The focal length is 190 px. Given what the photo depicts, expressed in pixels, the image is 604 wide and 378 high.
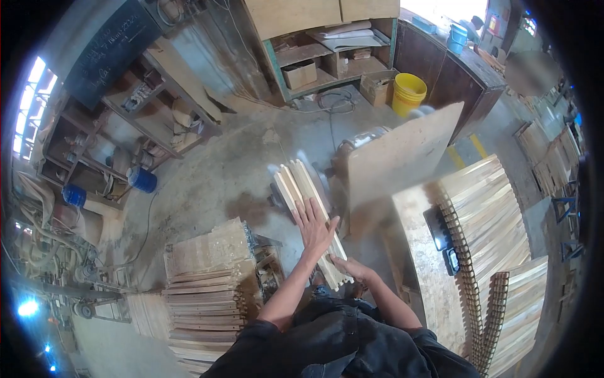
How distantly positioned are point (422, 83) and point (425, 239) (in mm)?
1662

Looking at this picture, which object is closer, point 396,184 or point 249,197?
point 396,184

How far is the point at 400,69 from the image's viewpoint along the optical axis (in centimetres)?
155.3

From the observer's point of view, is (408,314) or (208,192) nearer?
(408,314)

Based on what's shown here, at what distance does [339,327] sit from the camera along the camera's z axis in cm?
30.2

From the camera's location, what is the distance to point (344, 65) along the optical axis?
1.618 m

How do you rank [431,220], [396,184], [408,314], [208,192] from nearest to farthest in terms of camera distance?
[408,314]
[431,220]
[396,184]
[208,192]

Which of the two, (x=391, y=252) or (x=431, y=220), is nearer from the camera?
(x=431, y=220)

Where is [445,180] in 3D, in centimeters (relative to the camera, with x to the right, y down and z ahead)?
(53.1, -6.8, 53.5)

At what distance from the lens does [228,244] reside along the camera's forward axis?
82.7 cm

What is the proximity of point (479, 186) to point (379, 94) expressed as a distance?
149.2cm

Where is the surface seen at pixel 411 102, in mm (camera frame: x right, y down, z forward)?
(1128, -940, 1475)

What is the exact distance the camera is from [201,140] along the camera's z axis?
2063mm

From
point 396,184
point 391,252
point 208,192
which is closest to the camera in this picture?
point 396,184

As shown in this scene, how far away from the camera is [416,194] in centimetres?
62.2

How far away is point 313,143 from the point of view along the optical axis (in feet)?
5.787

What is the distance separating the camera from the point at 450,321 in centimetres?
46.1

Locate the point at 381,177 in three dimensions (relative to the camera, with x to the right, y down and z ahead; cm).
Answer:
(34.4, -8.7, 72.2)

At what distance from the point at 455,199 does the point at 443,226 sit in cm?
11.9

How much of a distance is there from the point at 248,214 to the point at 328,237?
3.976 feet

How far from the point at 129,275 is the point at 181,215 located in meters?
1.509

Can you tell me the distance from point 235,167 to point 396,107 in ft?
5.746

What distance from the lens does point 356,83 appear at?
1.901 m
